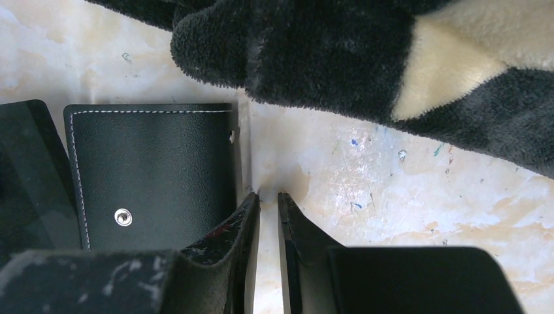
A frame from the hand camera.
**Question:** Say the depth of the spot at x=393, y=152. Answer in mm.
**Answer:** Its depth is about 146 mm.

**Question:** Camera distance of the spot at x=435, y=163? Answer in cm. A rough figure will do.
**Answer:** Roughly 15 cm from the viewpoint.

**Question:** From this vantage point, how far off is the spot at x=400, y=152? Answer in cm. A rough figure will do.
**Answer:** Somewhere near 15 cm.

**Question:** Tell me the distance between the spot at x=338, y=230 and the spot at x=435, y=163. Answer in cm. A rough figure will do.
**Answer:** That's roughly 6 cm.

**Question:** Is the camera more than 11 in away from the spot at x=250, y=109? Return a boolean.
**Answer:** False

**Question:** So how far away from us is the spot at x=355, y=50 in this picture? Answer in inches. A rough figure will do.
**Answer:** 3 in, roughly.

